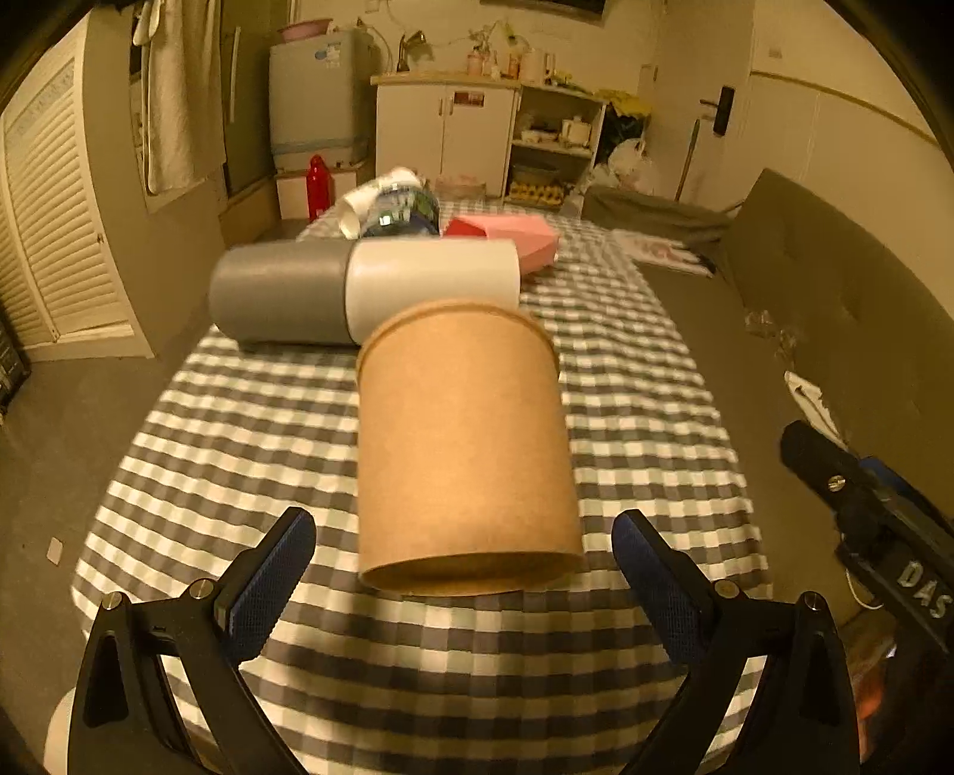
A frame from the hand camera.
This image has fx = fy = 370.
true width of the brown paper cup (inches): 2.7
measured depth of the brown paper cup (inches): 3.8
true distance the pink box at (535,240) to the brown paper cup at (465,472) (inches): 9.9
